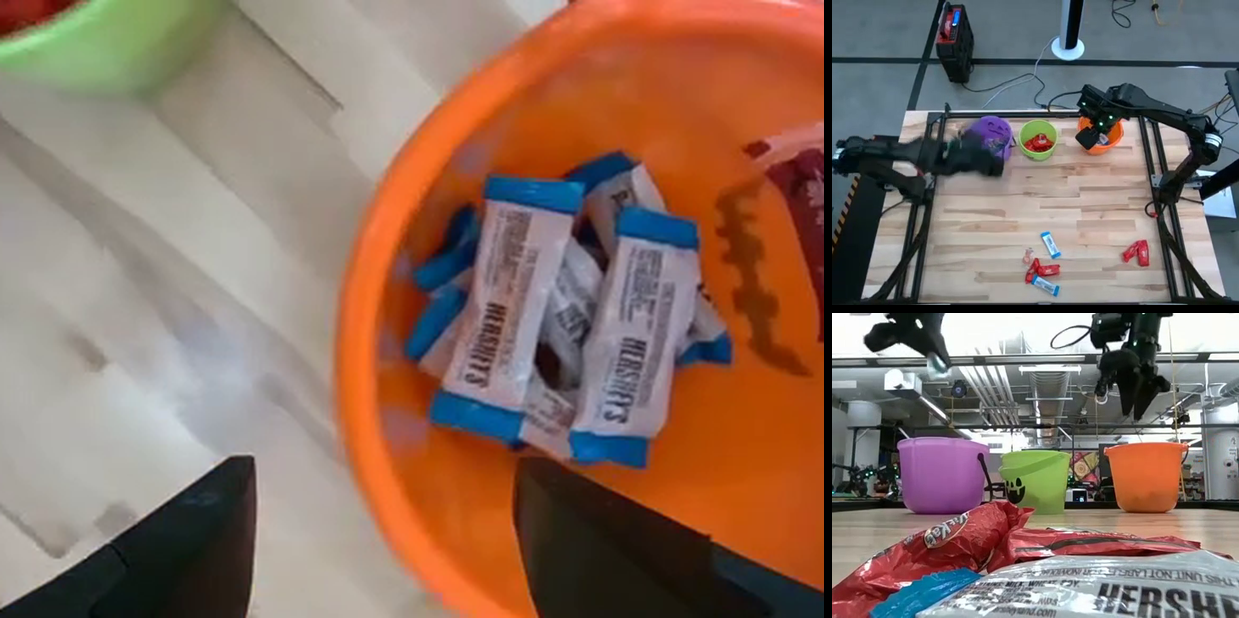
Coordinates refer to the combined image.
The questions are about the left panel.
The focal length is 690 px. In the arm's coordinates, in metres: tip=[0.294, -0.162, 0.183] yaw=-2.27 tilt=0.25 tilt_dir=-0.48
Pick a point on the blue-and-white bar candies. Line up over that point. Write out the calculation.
Blue-and-white bar candies: at (564, 318)
Where the gripper would land: (395, 427)
Error right in the image ≈ 0.065 m
Error up in the image ≈ 0.024 m
Image right, in the arm's axes = (cos(yaw), sin(yaw)) = (cos(-2.27), sin(-2.27)) = (-0.644, -0.765)
Image up, in the arm's axes = (-sin(yaw), cos(yaw)) = (0.765, -0.644)
Move = error right · image right + error up · image up = 0.065 · (-0.644, -0.765) + 0.024 · (0.765, -0.644) = (-0.024, -0.065) m
Goal = tip + move = (0.294, -0.162) + (-0.024, -0.065) = (0.270, -0.227) m
Length of the move = √((-0.024)² + (-0.065)²) = 0.069 m
Lined up already (within 0.02 m)? 0.069 ≥ 0.02, so no
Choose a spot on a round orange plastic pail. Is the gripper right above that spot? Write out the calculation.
Round orange plastic pail: at (810, 487)
Where the gripper would land: (395, 427)
Error right in the image ≈ 0.126 m
Error up in the image ≈ -0.024 m
Image right, in the arm's axes = (cos(yaw), sin(yaw)) = (cos(-2.27), sin(-2.27)) = (-0.644, -0.765)
Image up, in the arm's axes = (-sin(yaw), cos(yaw)) = (0.765, -0.644)
Move = error right · image right + error up · image up = 0.126 · (-0.644, -0.765) + (-0.024) · (0.765, -0.644) = (-0.100, -0.081) m
Goal = tip + move = (0.294, -0.162) + (-0.100, -0.081) = (0.194, -0.243) m
Length of the move = √((-0.100)² + (-0.081)²) = 0.129 m
Lined up (within 0.02 m)? 0.129 ≥ 0.02, so no
